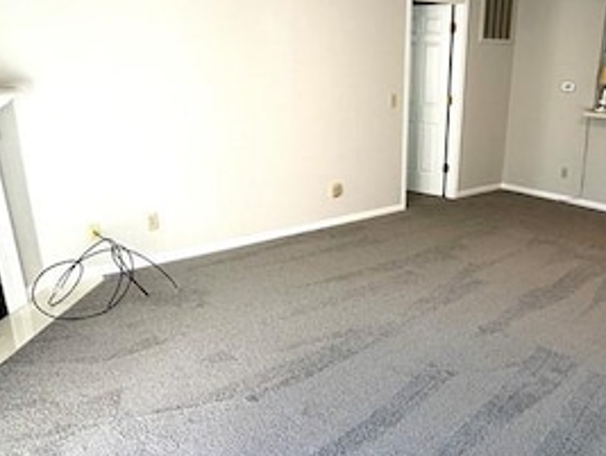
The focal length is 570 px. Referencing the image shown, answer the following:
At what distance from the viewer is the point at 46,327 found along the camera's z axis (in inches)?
140

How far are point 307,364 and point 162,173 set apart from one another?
198cm

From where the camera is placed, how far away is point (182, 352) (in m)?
3.19

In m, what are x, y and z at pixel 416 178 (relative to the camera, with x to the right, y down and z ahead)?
(1.37, -0.56, 6.55)

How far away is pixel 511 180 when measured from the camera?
21.8ft

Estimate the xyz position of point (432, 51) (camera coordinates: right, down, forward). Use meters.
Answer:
(1.41, -1.83, 5.98)

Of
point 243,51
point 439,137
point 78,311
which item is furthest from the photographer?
point 439,137

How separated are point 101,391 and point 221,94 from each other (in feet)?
7.90

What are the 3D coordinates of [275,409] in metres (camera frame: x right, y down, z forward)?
(-0.10, 0.84, 2.64)

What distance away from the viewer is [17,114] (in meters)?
3.71

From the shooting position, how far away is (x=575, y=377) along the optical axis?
2.72 m

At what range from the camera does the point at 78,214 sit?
4.06m

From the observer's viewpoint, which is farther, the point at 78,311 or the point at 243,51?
the point at 243,51

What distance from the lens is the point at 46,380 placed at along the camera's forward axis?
300 centimetres

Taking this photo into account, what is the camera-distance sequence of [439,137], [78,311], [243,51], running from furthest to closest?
1. [439,137]
2. [243,51]
3. [78,311]

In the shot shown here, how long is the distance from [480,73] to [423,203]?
1.51 m

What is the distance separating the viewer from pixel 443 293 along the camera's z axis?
12.5 feet

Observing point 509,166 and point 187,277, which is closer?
point 187,277

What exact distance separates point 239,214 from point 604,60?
4.10 metres

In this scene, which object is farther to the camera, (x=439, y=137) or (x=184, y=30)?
(x=439, y=137)

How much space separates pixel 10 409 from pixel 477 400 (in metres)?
2.13

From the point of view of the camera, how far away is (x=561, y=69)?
5909mm

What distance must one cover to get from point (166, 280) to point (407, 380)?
2.02 m
